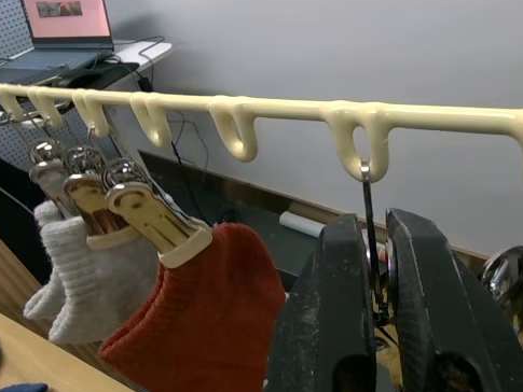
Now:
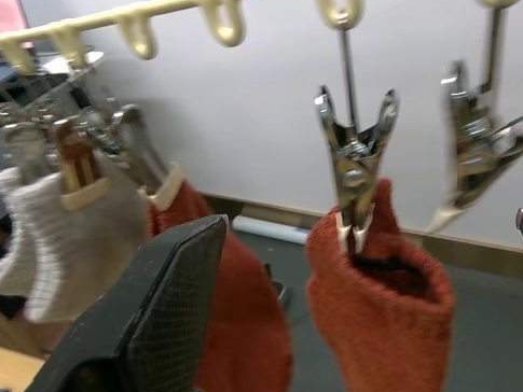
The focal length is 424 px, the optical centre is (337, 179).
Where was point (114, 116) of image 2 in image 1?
moved
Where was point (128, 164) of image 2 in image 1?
moved
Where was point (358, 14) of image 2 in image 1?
moved
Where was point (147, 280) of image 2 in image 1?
on the gripper
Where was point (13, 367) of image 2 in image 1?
[55, 358]
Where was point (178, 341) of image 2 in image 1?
on the gripper
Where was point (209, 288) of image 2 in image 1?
on the gripper
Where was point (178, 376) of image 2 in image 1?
on the gripper
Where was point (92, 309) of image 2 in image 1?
on the gripper
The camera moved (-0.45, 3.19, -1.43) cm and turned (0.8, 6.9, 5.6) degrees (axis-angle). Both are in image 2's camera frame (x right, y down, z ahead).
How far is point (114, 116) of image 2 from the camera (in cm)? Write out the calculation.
Match in image 1: it moved, so can't triangulate
Depth by eye ≈ 20.2 cm
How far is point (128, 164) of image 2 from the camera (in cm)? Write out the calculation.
Match in image 1: it moved, so can't triangulate
Depth by eye ≈ 21.1 cm
